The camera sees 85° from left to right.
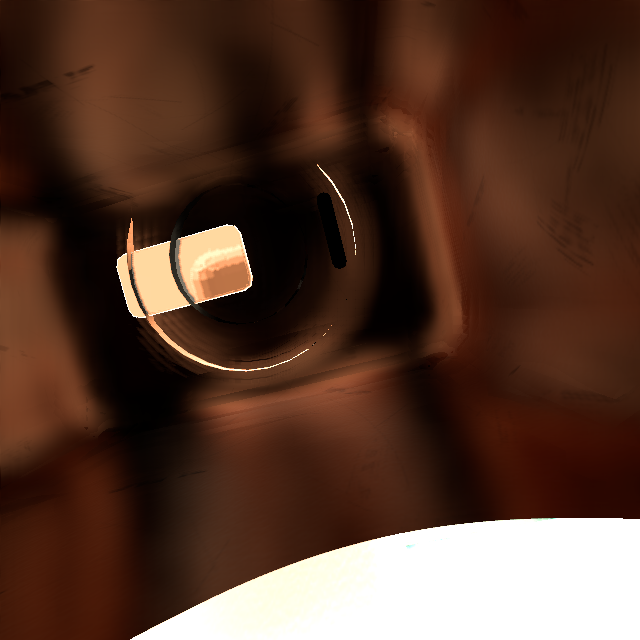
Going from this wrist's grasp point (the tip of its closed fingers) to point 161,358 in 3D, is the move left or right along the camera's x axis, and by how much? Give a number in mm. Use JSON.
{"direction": "left", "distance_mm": 29}

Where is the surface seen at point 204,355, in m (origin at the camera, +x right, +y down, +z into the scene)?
(-0.021, 0.007, 0.064)

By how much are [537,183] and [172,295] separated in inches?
2.24

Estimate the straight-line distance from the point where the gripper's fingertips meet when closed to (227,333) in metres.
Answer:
0.097

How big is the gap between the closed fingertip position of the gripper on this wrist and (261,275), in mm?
98

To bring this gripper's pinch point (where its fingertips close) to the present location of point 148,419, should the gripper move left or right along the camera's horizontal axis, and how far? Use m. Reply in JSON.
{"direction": "left", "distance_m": 0.029}

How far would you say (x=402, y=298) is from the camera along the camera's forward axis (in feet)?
0.199

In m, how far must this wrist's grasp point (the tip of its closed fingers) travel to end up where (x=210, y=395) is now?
0.100

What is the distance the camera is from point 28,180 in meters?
0.048

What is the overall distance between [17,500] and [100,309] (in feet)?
0.111

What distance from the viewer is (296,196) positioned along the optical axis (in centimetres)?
6.1

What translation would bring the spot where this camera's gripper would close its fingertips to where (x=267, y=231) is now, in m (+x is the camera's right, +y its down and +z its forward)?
(-0.008, -0.018, -0.097)

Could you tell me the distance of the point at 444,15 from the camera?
3.3 centimetres

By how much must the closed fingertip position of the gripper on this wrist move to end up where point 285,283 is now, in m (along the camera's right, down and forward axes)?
(-0.005, -0.009, -0.097)

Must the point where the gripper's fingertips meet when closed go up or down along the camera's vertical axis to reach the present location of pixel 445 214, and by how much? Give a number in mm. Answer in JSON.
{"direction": "up", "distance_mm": 18}

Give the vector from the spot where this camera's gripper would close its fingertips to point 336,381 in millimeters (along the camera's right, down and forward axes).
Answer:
(4, 7, -103)

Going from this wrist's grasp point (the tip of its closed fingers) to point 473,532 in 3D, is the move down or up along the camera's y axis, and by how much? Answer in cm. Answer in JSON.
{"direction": "down", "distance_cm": 3.2}

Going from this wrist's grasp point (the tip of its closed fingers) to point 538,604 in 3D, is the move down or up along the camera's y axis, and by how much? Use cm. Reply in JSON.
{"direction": "down", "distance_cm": 3.4}

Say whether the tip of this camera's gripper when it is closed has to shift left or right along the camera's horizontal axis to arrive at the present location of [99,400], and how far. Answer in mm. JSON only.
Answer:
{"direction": "left", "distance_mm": 39}
